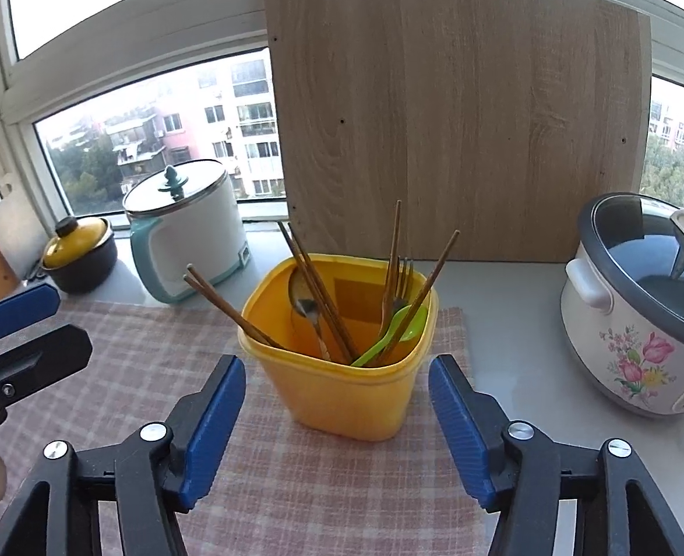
Question: Measure how far pixel <149, 166> and pixel <250, 259> are from each other. [centimeters]
Answer: 32.6 centimetres

Question: Estimate how far from the lens pixel <479, 482> is. [centimeters]
Answer: 6.9 centimetres

Question: Can you measure pixel <228, 326> to pixel <479, 482> (centimeters)?
Answer: 42.8 centimetres

Question: What is the direct line distance between pixel <172, 101> and pixel <211, 355> (centimeters)?
Answer: 46.0 centimetres

Question: Along the viewing direction, how far away is pixel <149, 166> (centimeters)?
Answer: 63.8 centimetres

Question: How far off is pixel <211, 355> from whoever took this picture (centimeters)?
Answer: 41.8 centimetres

Question: From the camera, how far is pixel <250, 259> (centimeters)?
Answer: 56.8 centimetres

Question: From this vantage point, how far off is pixel <228, 326> (centimeters)?
Answer: 45.5 centimetres

